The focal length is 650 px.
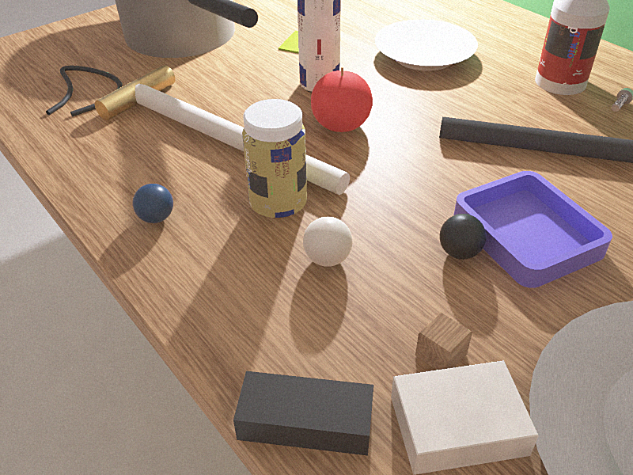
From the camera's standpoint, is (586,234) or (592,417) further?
(586,234)

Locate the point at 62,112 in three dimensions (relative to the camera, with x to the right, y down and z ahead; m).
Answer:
(-0.319, -0.158, 0.820)

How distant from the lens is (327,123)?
753 millimetres

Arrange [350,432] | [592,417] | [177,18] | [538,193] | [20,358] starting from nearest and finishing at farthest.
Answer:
[350,432]
[592,417]
[538,193]
[177,18]
[20,358]

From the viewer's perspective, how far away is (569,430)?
47.1 cm

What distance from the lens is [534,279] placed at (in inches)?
22.93

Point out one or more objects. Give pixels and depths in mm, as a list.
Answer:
- hammer (200,121): 762 mm
- tray (534,228): 644 mm
- bolt (623,99): 801 mm
- ball (327,241): 581 mm

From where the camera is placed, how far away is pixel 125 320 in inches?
55.88

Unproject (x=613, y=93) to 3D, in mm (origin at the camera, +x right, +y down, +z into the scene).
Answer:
(383, -185, 838)

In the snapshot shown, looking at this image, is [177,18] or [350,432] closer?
[350,432]

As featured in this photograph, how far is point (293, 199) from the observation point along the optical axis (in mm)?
647

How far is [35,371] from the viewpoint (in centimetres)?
132.1

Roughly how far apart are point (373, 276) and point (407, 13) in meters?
0.580

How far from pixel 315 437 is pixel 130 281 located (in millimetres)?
242

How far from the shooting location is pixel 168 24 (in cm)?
88.8

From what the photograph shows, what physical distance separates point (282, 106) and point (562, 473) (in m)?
0.389

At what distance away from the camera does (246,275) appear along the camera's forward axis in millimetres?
605

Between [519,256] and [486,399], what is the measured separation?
16.5cm
